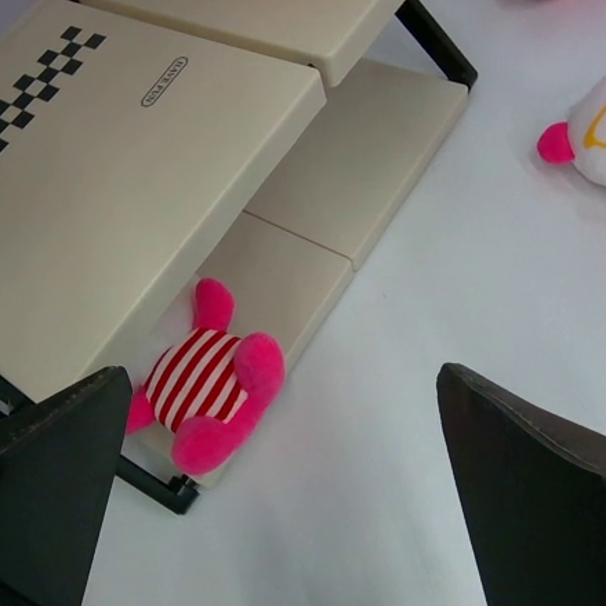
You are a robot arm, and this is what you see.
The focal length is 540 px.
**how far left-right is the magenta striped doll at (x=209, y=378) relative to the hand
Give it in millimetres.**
Left by 51 millimetres.

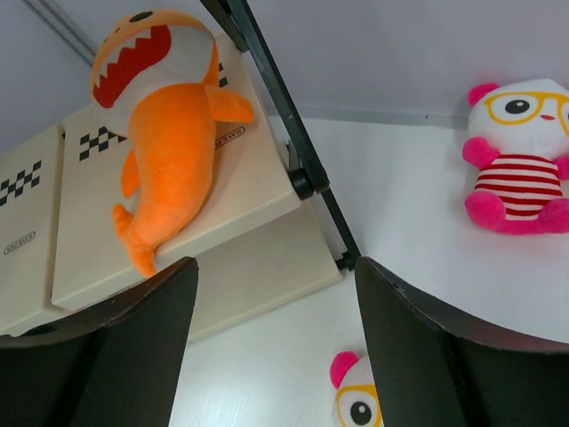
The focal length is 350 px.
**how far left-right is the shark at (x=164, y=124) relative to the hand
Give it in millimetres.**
Left by 82 millimetres.

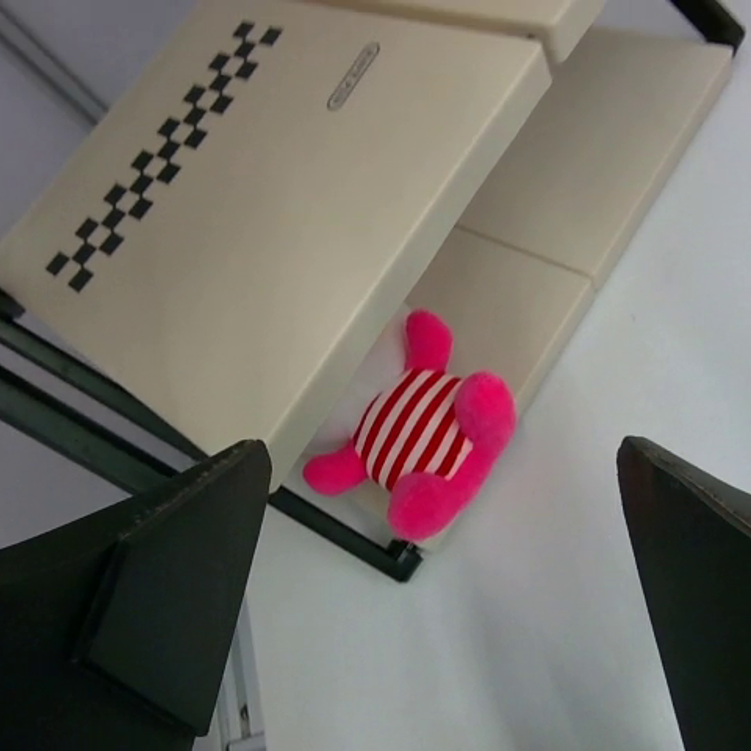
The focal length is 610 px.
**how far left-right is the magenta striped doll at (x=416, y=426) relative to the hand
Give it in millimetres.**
Left by 14 millimetres.

